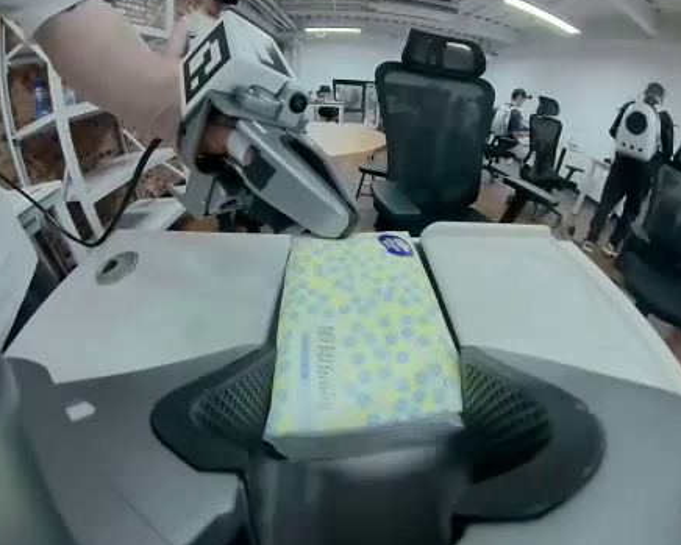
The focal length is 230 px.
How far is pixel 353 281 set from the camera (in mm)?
111

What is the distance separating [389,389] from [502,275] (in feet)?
0.45

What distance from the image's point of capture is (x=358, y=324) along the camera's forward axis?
10.0cm

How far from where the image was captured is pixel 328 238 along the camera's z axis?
0.16 m

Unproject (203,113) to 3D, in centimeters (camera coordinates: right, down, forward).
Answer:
(-10.1, -11.0, 13.5)

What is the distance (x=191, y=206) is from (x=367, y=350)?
197mm

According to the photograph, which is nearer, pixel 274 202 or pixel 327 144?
pixel 274 202

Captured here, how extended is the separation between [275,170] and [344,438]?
146 mm

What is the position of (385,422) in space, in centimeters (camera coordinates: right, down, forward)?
(1.6, 5.7, 8.3)

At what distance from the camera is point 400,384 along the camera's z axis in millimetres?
83

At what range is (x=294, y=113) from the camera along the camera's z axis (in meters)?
0.18

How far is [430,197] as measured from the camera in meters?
0.88

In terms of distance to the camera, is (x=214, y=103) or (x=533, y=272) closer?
(x=214, y=103)

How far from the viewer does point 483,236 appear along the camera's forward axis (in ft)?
0.63

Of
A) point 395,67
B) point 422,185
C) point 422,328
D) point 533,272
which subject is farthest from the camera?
point 422,185

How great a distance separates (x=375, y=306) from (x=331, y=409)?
0.148 feet

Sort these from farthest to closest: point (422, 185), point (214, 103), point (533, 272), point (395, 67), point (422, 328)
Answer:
point (422, 185)
point (395, 67)
point (533, 272)
point (214, 103)
point (422, 328)

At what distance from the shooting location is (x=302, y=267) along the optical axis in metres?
0.12

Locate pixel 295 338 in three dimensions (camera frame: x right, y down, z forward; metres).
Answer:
(-0.018, 0.027, 0.096)

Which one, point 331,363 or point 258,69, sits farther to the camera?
point 258,69

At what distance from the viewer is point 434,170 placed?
828 millimetres

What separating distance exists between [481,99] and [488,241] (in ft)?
3.02

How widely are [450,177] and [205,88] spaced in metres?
0.94
